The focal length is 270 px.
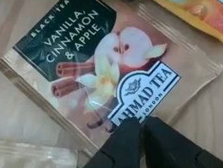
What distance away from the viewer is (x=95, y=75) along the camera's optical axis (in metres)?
0.110

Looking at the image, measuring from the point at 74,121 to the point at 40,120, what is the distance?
14 mm

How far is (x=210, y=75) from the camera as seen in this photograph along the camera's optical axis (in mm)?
103

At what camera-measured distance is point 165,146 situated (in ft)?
0.260

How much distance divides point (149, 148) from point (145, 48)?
4.0 cm

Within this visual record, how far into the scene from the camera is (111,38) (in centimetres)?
11.3

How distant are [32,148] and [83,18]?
0.187 ft

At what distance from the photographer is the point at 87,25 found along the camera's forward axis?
11.6cm

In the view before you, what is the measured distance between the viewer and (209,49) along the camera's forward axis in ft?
0.353

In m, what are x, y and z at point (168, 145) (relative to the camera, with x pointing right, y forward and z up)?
(0.017, 0.079, -0.018)

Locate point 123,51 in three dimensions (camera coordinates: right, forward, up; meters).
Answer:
(0.005, 0.111, 0.013)

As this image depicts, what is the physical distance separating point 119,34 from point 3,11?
5.4 cm

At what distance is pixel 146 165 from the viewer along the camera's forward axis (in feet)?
0.324

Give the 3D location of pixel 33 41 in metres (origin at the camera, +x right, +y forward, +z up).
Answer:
(-0.033, 0.116, 0.018)

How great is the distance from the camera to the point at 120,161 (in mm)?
69

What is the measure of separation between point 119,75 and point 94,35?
0.021 m

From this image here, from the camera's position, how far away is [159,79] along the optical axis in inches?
4.20
